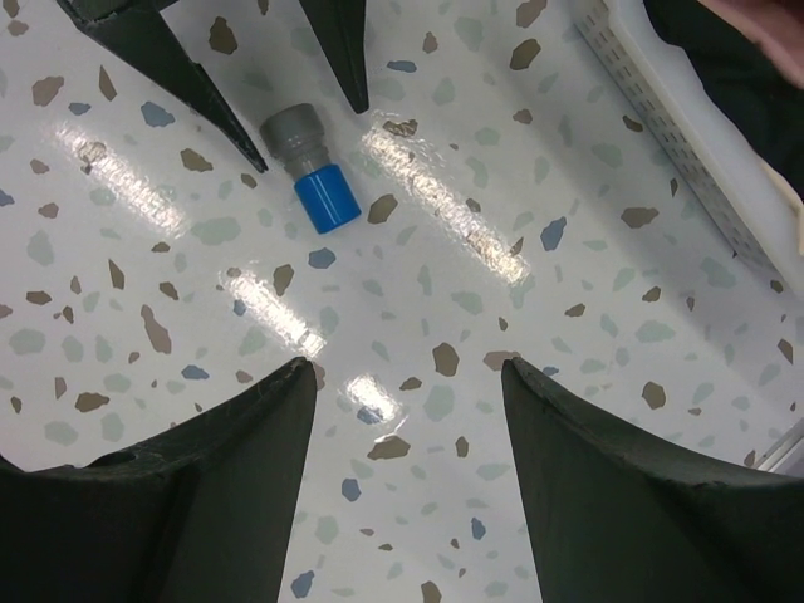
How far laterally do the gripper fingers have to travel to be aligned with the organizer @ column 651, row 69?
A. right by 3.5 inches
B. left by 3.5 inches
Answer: A
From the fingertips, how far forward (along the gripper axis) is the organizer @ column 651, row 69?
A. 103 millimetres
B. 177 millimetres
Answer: A
